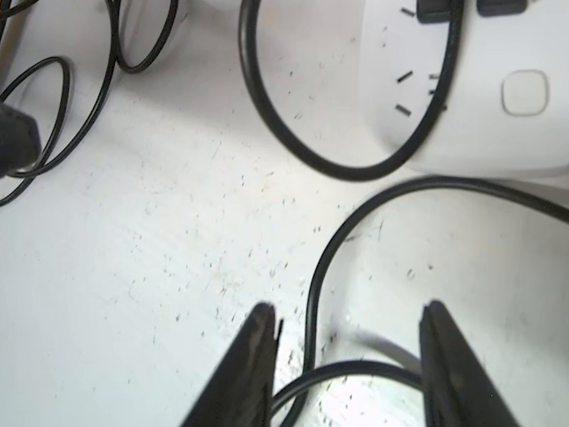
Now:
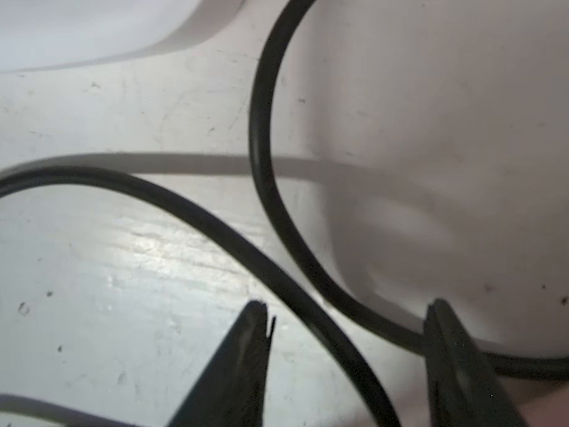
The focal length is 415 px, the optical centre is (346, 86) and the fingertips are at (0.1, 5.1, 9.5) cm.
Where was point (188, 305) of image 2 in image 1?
[538, 302]
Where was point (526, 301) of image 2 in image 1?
out of view
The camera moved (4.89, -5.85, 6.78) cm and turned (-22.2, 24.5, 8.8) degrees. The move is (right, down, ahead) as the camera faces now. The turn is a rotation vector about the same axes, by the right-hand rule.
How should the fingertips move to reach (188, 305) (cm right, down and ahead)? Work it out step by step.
In image 1: (538, 302)
Lens distortion: small
Corrected for the turn = (538, 302) rotated by (22.2, -24.5, -8.8) degrees = (352, 99)
Disparity in y = 99 - 305 = -206 px
Pixels from centre = 99 - 86 = 13 px
Depth = (focal length * move down - pixels from centre * move ahead) / disparity = (415 * (-5.85) - 13 * 6.78) / (-206) = (-2427.75 - 88.14) / (-206) = -2515.89 / (-206) = 12.2 cm
Right of the camera: about -4.6 cm
Down from the camera: about 6.0 cm
Offset = (right, down, depth) - fingertips = (-4.6, 6.0, 12.2) - (0.1, 5.1, 9.5) = (-4.7, 0.9, 2.7) cm
Between the fingers? no
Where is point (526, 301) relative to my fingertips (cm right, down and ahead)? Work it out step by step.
In image 1: out of view, so can't triangulate
Estimated depth: about 11.9 cm
Right of the camera: about 5.2 cm
Down from the camera: about 5.8 cm
Offset = (right, down, depth) - fingertips = (5.2, 5.8, 11.9) - (0.1, 5.1, 9.5) = (5.1, 0.7, 2.4) cm
Between the fingers? no
